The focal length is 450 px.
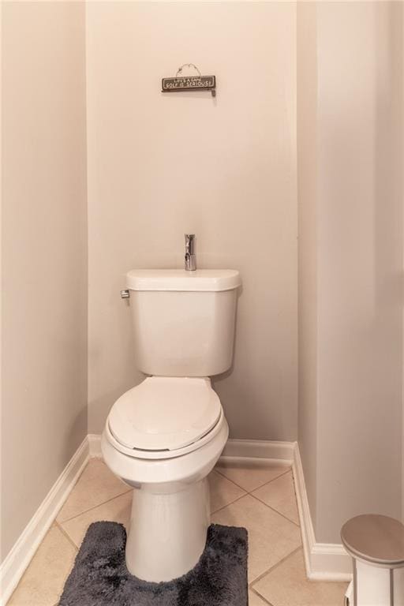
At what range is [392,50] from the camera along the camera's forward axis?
1.09 metres

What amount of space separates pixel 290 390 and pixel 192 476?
2.62 ft

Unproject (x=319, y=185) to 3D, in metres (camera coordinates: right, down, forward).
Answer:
(0.30, -0.30, 1.14)

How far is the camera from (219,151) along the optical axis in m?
1.76

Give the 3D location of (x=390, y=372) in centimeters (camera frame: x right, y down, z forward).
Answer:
(49, 18, 115)

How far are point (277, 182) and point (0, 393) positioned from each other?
123cm

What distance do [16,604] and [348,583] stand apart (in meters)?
0.88

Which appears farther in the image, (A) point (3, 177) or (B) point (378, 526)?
(A) point (3, 177)

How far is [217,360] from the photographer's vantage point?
1632 mm

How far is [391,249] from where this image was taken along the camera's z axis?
1126 millimetres

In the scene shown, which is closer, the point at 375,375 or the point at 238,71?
the point at 375,375

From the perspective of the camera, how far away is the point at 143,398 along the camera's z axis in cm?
136

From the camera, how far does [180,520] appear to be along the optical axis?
1.23 metres

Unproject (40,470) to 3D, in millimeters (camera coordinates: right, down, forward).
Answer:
(-518, 538, 1433)

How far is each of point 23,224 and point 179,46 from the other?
0.99 m

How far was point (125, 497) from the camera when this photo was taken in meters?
1.62

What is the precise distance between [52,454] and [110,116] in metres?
1.31

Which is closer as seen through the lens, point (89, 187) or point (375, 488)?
point (375, 488)

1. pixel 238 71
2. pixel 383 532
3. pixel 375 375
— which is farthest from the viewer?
pixel 238 71

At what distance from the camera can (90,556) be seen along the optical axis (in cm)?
131

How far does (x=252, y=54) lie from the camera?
1.72 m

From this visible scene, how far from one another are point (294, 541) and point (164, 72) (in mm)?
1753

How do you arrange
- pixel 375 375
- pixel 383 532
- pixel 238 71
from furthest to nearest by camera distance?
pixel 238 71 > pixel 375 375 > pixel 383 532
